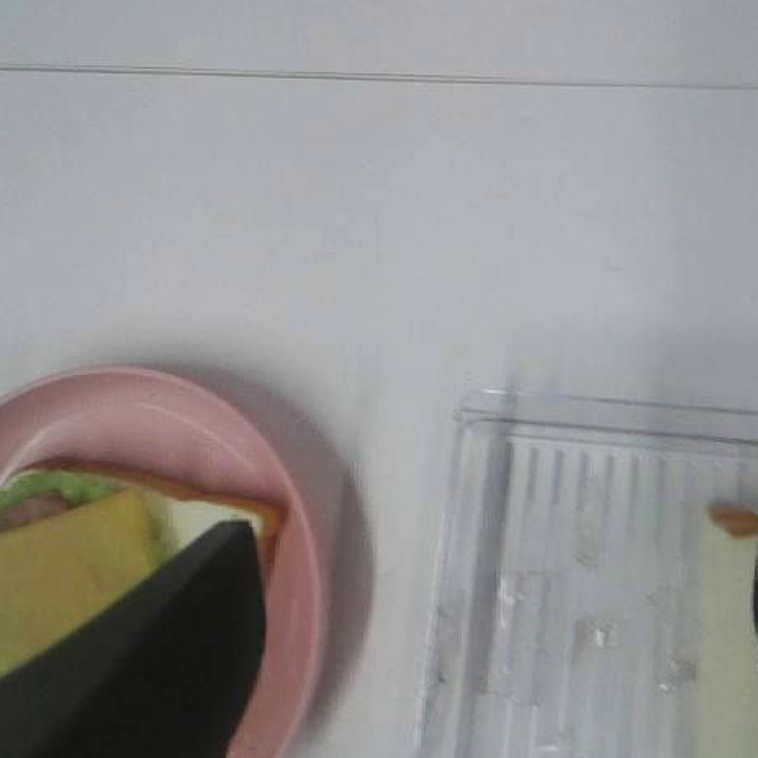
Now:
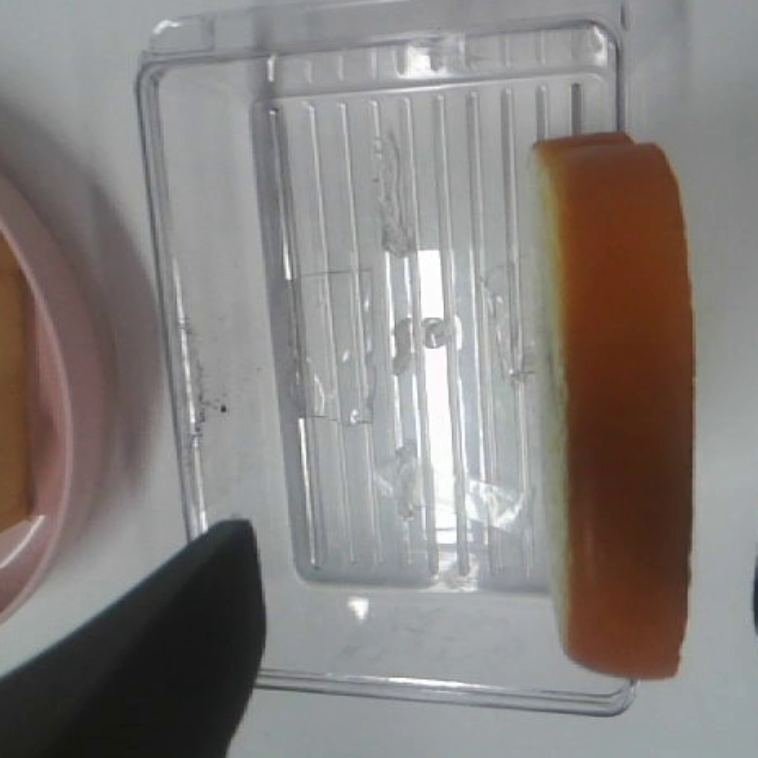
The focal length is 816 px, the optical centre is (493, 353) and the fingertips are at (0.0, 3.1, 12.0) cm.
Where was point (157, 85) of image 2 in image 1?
[464, 430]
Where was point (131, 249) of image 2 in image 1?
[364, 531]
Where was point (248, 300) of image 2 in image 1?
[466, 588]
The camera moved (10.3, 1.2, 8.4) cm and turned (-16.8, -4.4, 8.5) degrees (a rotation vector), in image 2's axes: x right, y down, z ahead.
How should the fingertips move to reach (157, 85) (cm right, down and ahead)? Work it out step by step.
Match in image 1: (464, 430)
Lens distortion: small
Corrected for the turn = (464, 430) rotated by (16.8, 4.4, -8.5) degrees = (521, 188)
Disparity in x = 521 - 157 = 364 px
Pixels from centre = 521 - 493 = 28 px
Depth = (focal length * move right - pixels from centre * move ahead) / disparity = (816 * 10.3 - 28 * 8.4) / 364 = (8404.8 - 235.2) / 364 = 8169.6 / 364 = 22.4 cm
Right of the camera ≈ -9.1 cm
Down from the camera ≈ -7.2 cm
From the fingertips = (right, down, depth) - fingertips = (-9.1, -7.2, 22.4) - (0.0, 3.1, 12.0) = (-9.1, -10.3, 10.4) cm
If I closed now, would that point be between the fingertips? no
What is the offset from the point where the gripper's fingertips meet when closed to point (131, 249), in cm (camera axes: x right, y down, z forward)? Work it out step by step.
Match in image 1: (364, 531)
Lens distortion: small
Corrected for the turn = (364, 531) rotated by (16.8, 4.4, -8.5) degrees = (439, 301)
Disparity in x = 439 - 131 = 308 px
Pixels from centre = 439 - 493 = -54 px
Depth = (focal length * move right - pixels from centre * move ahead) / disparity = (816 * 10.3 - (-54) * 8.4) / 308 = (8404.8 - (-453.6)) / 308 = 8858.4 / 308 = 28.8 cm
Right of the camera = (x - centre x) * depth / focal length = (131 - 493) * 28.8 / 816 = -12.8 cm
Down from the camera = (y - centre y) * depth / focal length = (249 - 353) * 28.8 / 816 = -3.7 cm
From the fingertips = (right, down, depth) - fingertips = (-12.8, -3.7, 28.8) - (0.0, 3.1, 12.0) = (-12.8, -6.8, 16.8) cm
If I closed now, would that point be between the fingertips? no
